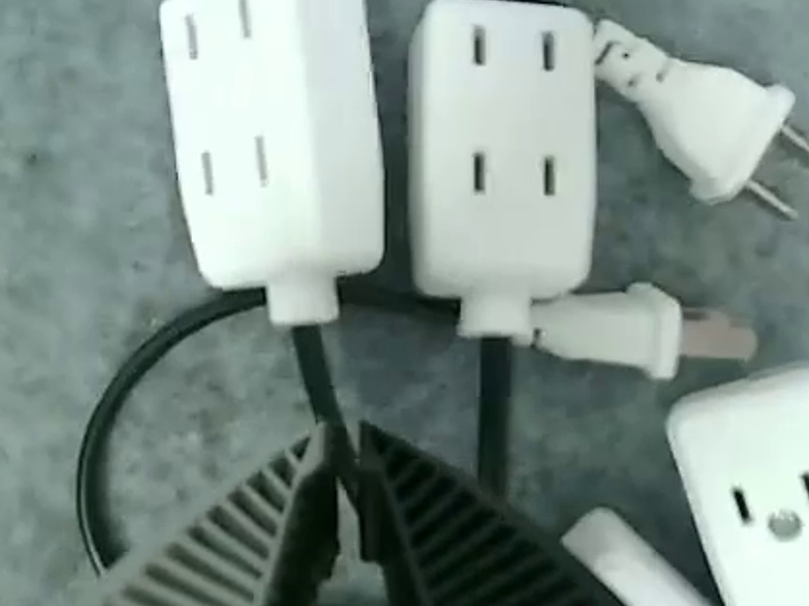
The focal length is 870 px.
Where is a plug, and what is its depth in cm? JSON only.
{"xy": [713, 119], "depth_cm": 16.8}
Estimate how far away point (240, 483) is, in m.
0.110
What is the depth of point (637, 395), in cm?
17.9
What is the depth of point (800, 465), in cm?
16.2
